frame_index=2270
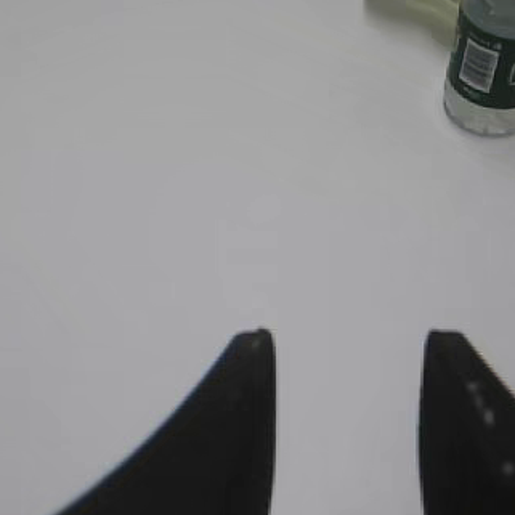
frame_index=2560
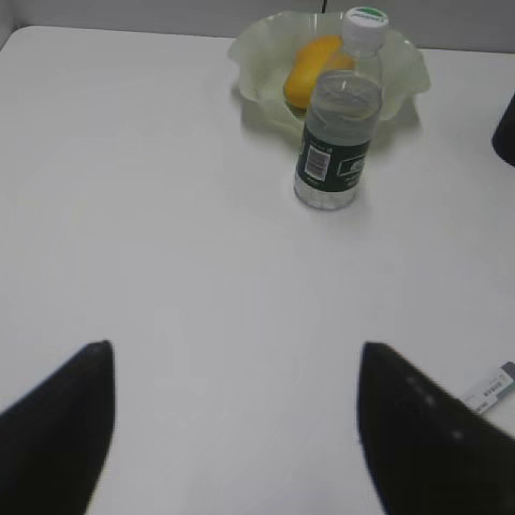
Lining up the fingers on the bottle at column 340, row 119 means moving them 3.4 inches to the right and 0.5 inches up.
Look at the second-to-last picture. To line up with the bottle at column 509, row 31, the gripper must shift right.
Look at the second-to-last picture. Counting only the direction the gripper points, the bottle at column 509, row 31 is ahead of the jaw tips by 12.9 inches.
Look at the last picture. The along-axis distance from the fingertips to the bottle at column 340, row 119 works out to 12.7 inches.
